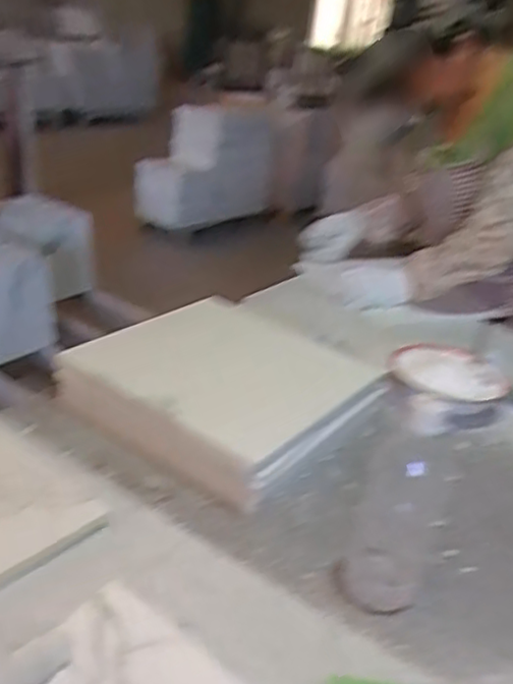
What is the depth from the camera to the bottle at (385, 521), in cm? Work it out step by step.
Opposite edges: (421, 436), (366, 612)
Real size parallel to the image plane ≈ 19.5 cm
Size in pixels = √((421 − 366)² + (612 − 436)²) = 184 px
Focal length ≈ 680 px
Depth = focal length × real size ÷ size in pixels = 680 × 19.5 ÷ 184 = 72.1 cm
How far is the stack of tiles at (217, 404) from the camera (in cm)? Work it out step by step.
Opposite edges: (54, 359), (381, 372)
Real size parallel to the image plane ≈ 41.9 cm
Size in pixels = √((381 − 54)² + (372 − 359)²) = 327 px
Depth = focal length × real size ÷ size in pixels = 680 × 41.9 ÷ 327 = 87.1 cm
